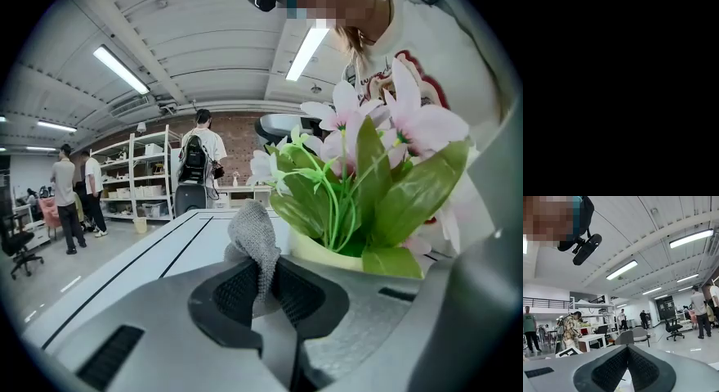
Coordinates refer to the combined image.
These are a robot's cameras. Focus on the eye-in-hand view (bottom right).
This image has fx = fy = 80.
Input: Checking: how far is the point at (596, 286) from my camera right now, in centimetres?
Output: 427 centimetres.
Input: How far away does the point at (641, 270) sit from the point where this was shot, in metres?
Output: 3.54 metres.
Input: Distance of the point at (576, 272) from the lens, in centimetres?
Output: 295 centimetres.
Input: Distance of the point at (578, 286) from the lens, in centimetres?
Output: 392 centimetres.
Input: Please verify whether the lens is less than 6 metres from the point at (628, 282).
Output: Yes.
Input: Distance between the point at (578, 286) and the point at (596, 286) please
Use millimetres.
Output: 873 millimetres.
